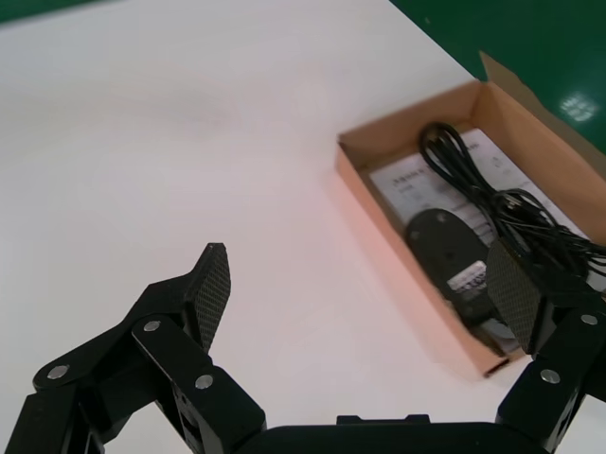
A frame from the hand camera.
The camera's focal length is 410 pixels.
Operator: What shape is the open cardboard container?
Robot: Rectangular
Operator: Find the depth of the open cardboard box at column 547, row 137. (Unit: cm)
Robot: Roughly 38.5 centimeters.
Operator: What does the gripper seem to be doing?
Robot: It seems to be packing items into a box or taking them out.
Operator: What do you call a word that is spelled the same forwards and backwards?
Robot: It is called a palindrome.
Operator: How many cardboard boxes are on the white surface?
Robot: There is one cardboard box.
